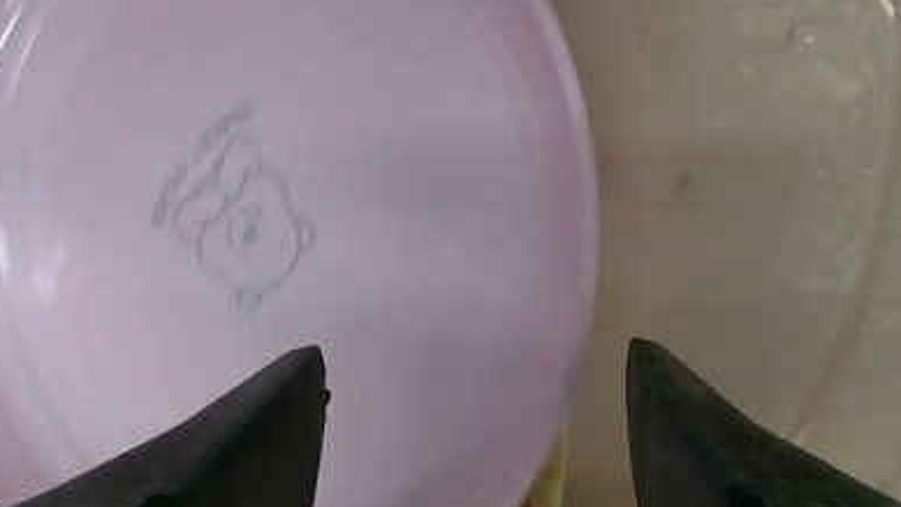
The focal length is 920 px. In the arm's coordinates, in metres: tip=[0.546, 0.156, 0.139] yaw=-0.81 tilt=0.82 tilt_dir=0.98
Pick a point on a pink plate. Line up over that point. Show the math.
Pink plate: at (242, 109)
Where the gripper would land: (527, 324)
Offset right in the image ≈ -0.065 m
Offset up in the image ≈ 0.045 m
Image right, in the arm's axes = (cos(yaw), sin(yaw)) = (cos(-0.81), sin(-0.81)) = (0.689, -0.724)
Image up, in the arm's axes = (-sin(yaw), cos(yaw)) = (0.724, 0.689)
Move = offset right × image right + offset up × image up = -0.065 × (0.689, -0.724) + 0.045 × (0.724, 0.689) = (-0.012, 0.078) m
New position = tip + move = (0.546, 0.156) + (-0.012, 0.078) = (0.534, 0.234) m
Distance to move = √((-0.012)² + 0.078²) = 0.079 m
Lined up before moving (within 0.02 m)? 0.079 ≥ 0.02, so no
